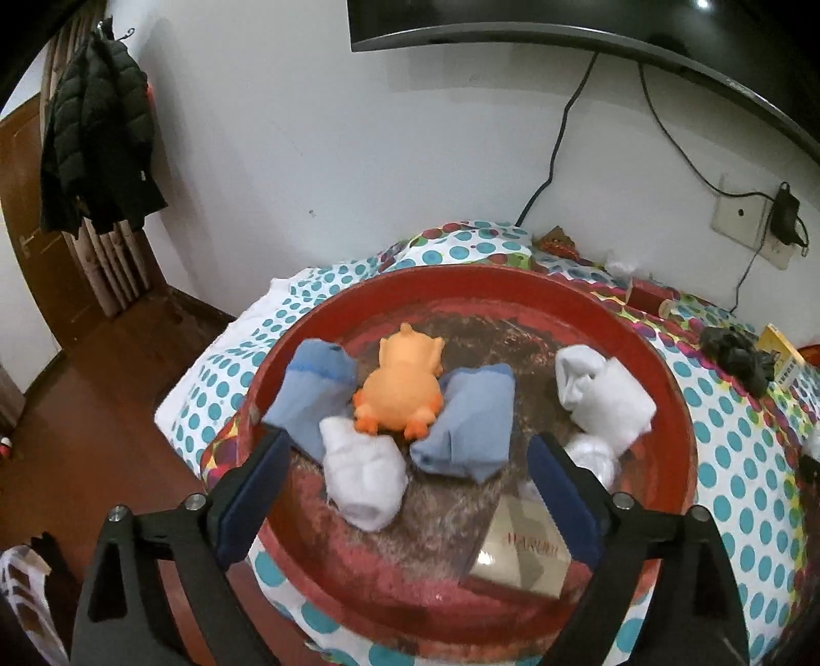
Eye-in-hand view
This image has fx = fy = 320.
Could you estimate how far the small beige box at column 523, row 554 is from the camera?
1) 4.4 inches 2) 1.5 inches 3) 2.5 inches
1
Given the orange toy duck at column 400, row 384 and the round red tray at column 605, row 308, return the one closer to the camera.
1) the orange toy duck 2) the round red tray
1
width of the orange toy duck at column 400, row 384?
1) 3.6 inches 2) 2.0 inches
2
